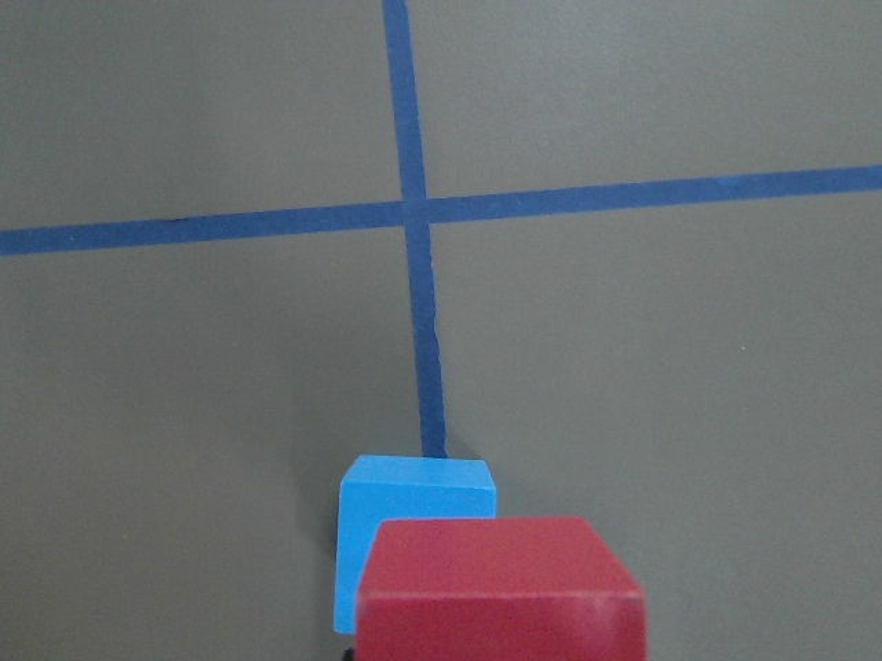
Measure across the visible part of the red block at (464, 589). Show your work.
Real span ≈ 5.3 cm
Edges: (359, 589), (640, 589)
Span in pixels = 640 - 359 = 281 px
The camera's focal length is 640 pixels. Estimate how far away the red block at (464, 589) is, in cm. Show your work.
Distance from the camera = focal length * real span / span in pixels = 640 * 5.3 / 281 = 12.1 cm
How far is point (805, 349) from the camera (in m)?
0.258
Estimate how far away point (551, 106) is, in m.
0.258
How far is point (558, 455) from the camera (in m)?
0.255
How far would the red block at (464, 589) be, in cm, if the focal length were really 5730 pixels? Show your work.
Distance from the camera = focal length * real span / span in pixels = 5730 * 5.3 / 281 = 108.1 cm
